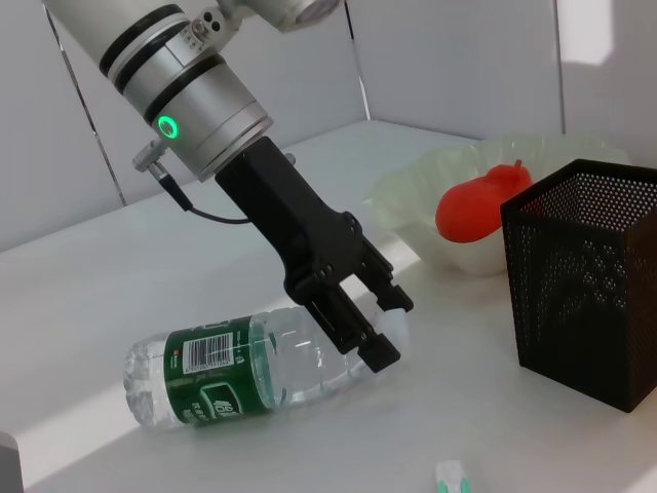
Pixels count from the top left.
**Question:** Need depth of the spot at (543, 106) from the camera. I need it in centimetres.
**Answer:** 67.0 centimetres

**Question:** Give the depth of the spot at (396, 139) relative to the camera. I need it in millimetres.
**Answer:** 868 millimetres

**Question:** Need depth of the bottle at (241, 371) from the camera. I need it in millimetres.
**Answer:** 368 millimetres

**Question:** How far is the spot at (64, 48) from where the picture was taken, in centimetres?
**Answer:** 76.9 centimetres

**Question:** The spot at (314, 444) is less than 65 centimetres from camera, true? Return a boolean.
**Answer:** true

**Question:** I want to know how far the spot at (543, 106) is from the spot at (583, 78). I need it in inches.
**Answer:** 2.5 inches

